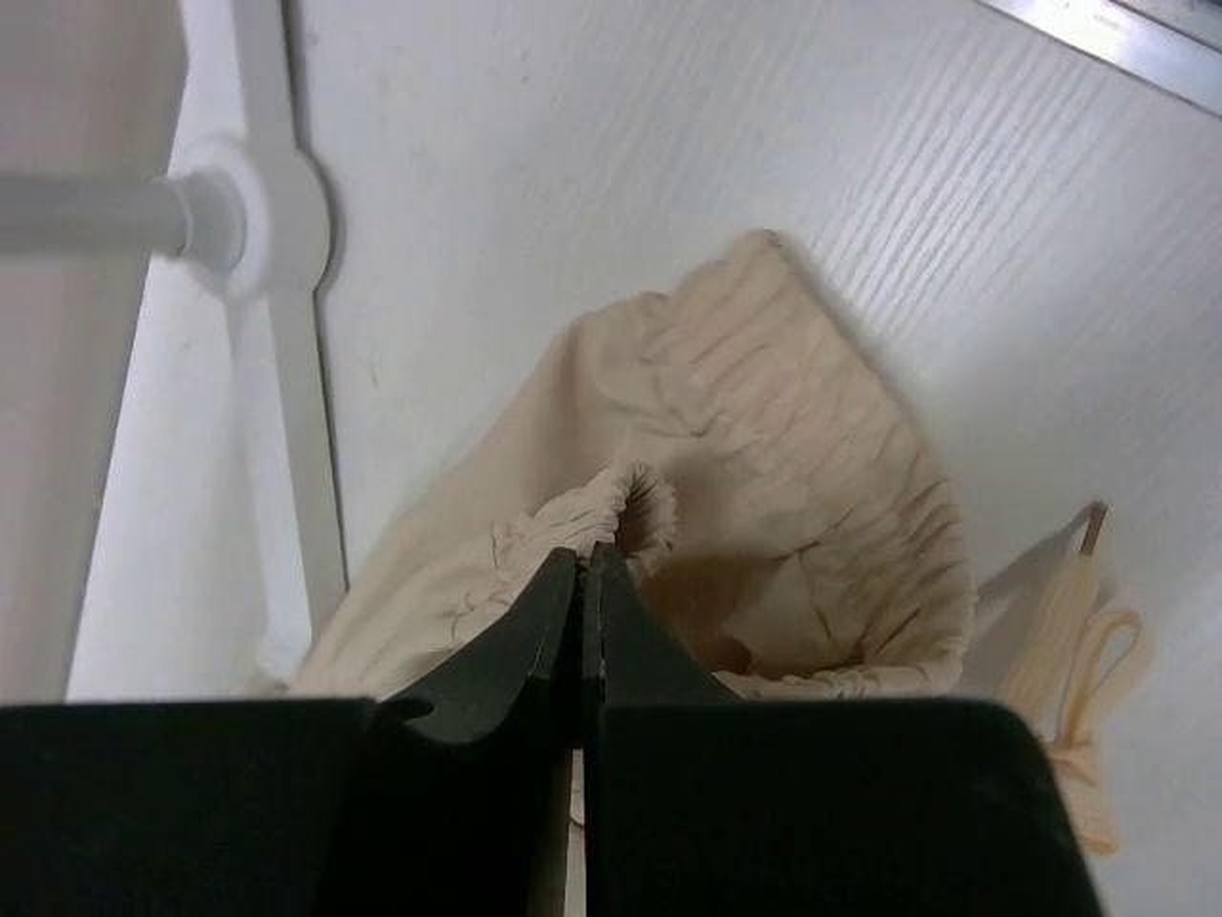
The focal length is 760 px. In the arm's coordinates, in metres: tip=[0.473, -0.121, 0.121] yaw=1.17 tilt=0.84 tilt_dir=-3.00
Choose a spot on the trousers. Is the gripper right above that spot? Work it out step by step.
Trousers: pixel (764, 459)
Spot straight below the gripper: (677, 516)
Gap right in the picture ≈ 0.010 m
Gap up in the picture ≈ 0.010 m
Picture right, in the arm's axes = (cos(yaw), sin(yaw)) = (cos(1.17), sin(1.17)) = (0.390, 0.921)
Picture up, in the arm's axes = (-sin(yaw), cos(yaw)) = (-0.921, 0.390)
Move = gap right × picture right + gap up × picture up = 0.010 × (0.390, 0.921) + 0.010 × (-0.921, 0.390) = (-0.005, 0.013) m
Target = tip + move = (0.473, -0.121) + (-0.005, 0.013) = (0.468, -0.108) m
Distance to move = √((-0.005)² + 0.013²) = 0.014 m
Lined up (within 0.02 m)? 0.014 < 0.02, so yes
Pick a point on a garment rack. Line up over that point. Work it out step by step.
Garment rack: pixel (245, 220)
Spot straight below the gripper: (677, 516)
Gap right in the picture ≈ -0.168 m
Gap up in the picture ≈ 0.084 m
Picture right, in the arm's axes = (cos(yaw), sin(yaw)) = (cos(1.17), sin(1.17)) = (0.390, 0.921)
Picture up, in the arm's axes = (-sin(yaw), cos(yaw)) = (-0.921, 0.390)
Move = gap right × picture right + gap up × picture up = -0.168 × (0.390, 0.921) + 0.084 × (-0.921, 0.390) = (-0.143, -0.122) m
Target = tip + move = (0.473, -0.121) + (-0.143, -0.122) = (0.330, -0.243) m
Distance to move = √((-0.143)² + (-0.122)²) = 0.188 m
Lined up before the move (within 0.02 m)? 0.188 ≥ 0.02, so no
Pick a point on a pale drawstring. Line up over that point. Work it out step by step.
Pale drawstring: pixel (1089, 671)
Spot straight below the gripper: (677, 516)
Gap right in the picture ≈ 0.092 m
Gap up in the picture ≈ -0.039 m
Picture right, in the arm's axes = (cos(yaw), sin(yaw)) = (cos(1.17), sin(1.17)) = (0.390, 0.921)
Picture up, in the arm's axes = (-sin(yaw), cos(yaw)) = (-0.921, 0.390)
Move = gap right × picture right + gap up × picture up = 0.092 × (0.390, 0.921) + (-0.039) × (-0.921, 0.390) = (0.072, 0.070) m
Target = tip + move = (0.473, -0.121) + (0.072, 0.070) = (0.545, -0.051) m
Distance to move = √(0.072² + 0.070²) = 0.100 m
Lined up before the move (within 0.02 m)? 0.100 ≥ 0.02, so no
